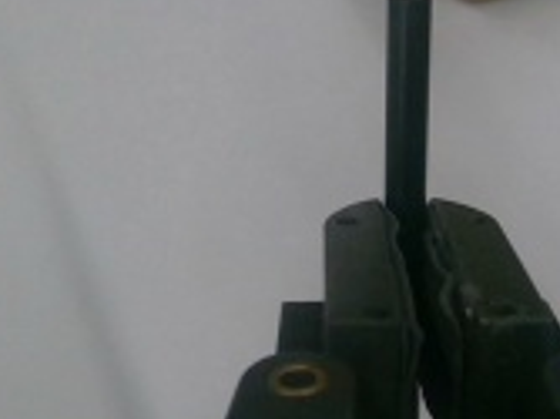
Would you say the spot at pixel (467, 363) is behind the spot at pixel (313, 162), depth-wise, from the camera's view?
no

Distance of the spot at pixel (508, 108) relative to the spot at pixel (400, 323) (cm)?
19.6

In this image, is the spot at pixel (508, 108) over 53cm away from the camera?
no

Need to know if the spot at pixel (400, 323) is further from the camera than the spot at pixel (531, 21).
no

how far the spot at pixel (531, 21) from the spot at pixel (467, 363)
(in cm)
22.6

